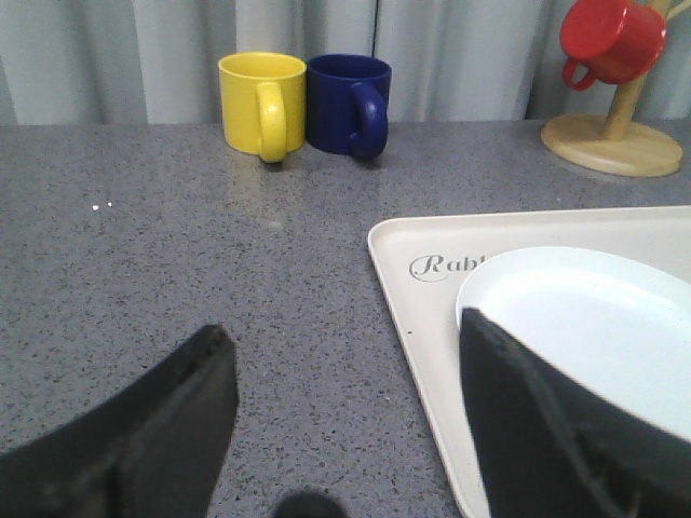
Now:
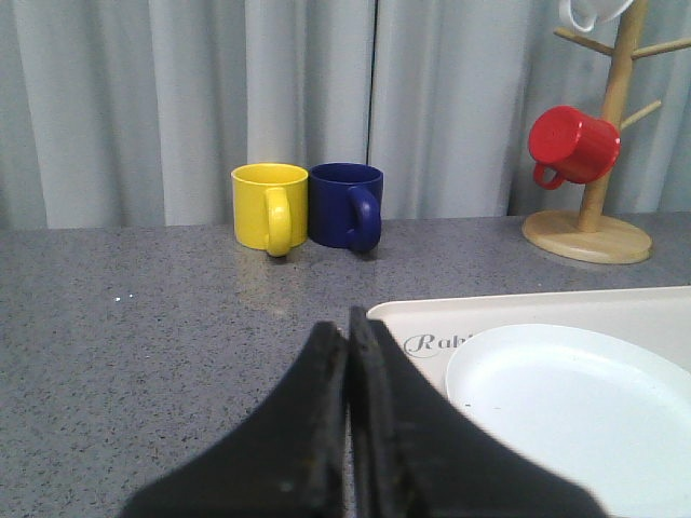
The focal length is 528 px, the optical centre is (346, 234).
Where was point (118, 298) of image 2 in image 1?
[95, 207]
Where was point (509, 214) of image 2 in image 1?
[527, 118]
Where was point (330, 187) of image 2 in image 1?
[331, 83]
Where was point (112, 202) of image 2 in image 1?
[87, 95]
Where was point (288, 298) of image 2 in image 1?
[284, 211]
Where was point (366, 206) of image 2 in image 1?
[371, 106]
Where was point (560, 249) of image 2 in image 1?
[583, 159]
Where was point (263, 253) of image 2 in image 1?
[256, 158]
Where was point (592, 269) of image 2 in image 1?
[616, 182]
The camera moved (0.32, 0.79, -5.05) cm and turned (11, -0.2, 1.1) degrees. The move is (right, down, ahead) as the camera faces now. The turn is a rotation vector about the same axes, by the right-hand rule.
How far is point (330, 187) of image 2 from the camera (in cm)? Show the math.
In image 1: (331, 83)
Lens distortion: small
With the camera's turn undone = (331, 83) rotated by (-11, 0.2, -1.1) degrees = (331, 188)
Shift in x = 331 − 330 = 1 px, too small to triangulate
Estimated depth ≈ 59.5 cm
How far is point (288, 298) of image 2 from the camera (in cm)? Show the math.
In image 1: (284, 211)
Lens distortion: small
With the camera's turn undone = (284, 211) rotated by (-11, 0.2, -1.1) degrees = (286, 314)
Shift in y = 314 − 298 = 16 px
Pixels from centre = 314 − 234 = 80 px
Depth = (focal length × move down − pixels from centre × move ahead) / shift = (528 × 0.79 − 80 × (-5.05)) / 16 = (417.12 − (-404)) / 16 = 821.12 / 16 = 51.3 cm
